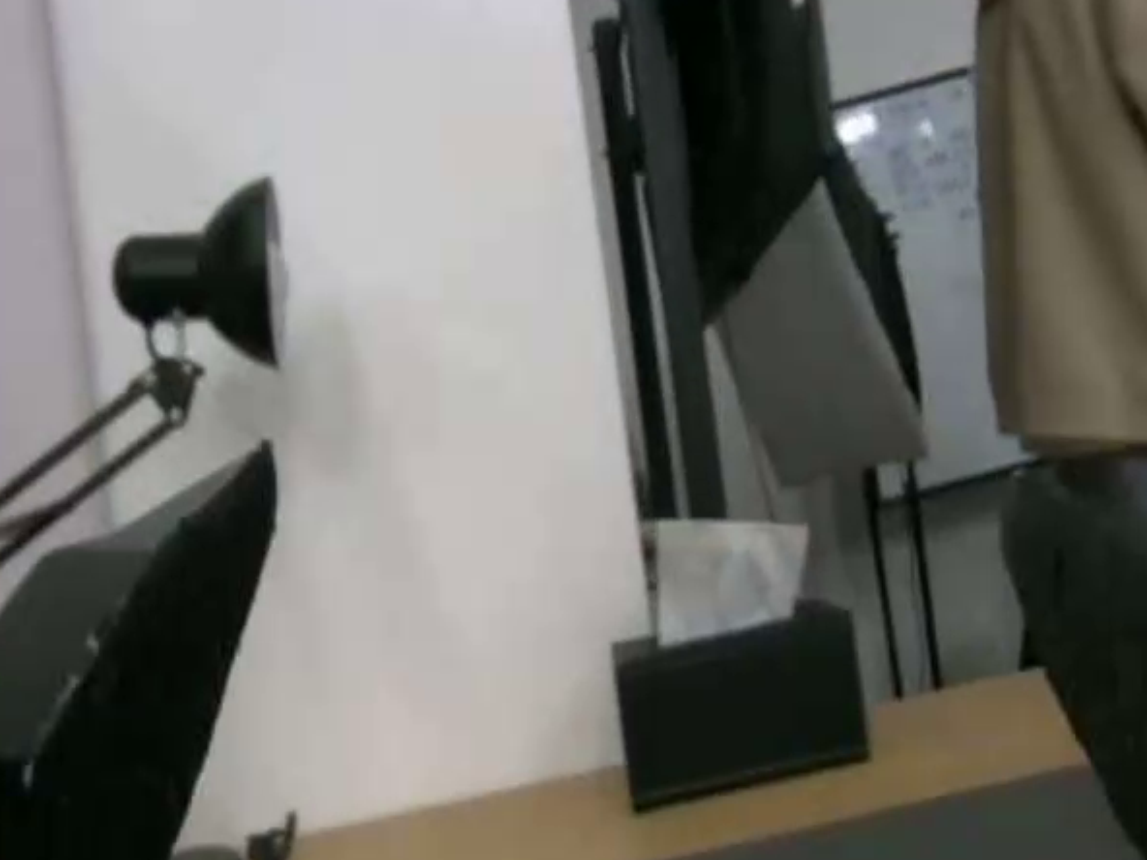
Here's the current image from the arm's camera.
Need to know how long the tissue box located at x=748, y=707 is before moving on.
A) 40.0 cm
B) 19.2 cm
B
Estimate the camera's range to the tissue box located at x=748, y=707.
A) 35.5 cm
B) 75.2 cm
B
